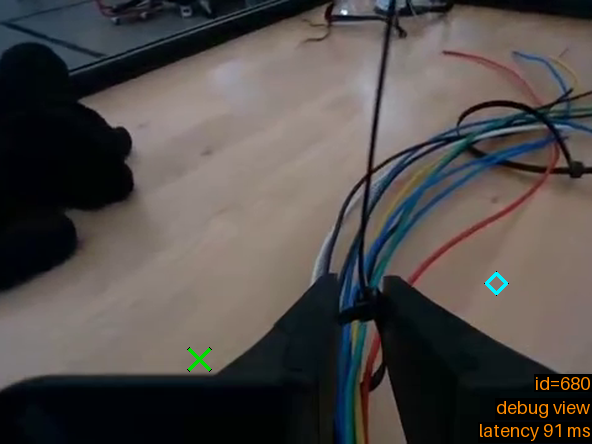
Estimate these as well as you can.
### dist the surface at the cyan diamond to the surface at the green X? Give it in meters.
Looks like 0.125 m.

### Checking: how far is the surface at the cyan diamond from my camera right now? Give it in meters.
About 0.164 m from the camera.

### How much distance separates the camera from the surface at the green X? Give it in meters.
Roughly 0.152 m from the viewpoint.

